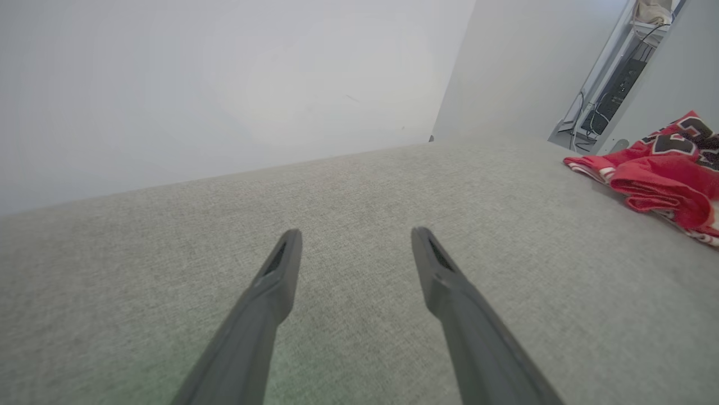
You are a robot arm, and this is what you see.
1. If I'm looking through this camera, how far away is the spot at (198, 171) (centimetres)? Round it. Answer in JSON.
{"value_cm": 36}
